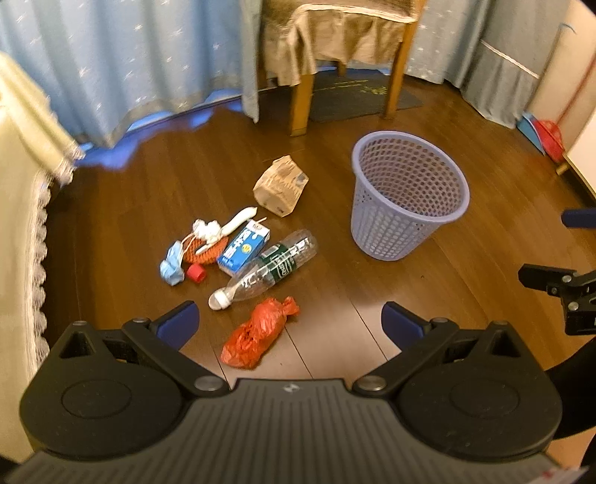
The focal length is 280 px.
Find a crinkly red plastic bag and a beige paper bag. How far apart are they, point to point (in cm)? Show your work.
Crinkly red plastic bag: pixel (255, 335), depth ≈ 43.9 cm
Beige paper bag: pixel (278, 188), depth ≈ 60.1 cm
Gap in the image plane ≈ 27.0 cm
Depth gap = 60.1 − 43.9 = 16.2 cm
Distance = √(gap in the image plane² + depth gap²) = √(27.0² + 16.2²) = 31.5 cm
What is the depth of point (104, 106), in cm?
62.3
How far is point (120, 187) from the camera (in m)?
0.70
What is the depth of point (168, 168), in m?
0.74
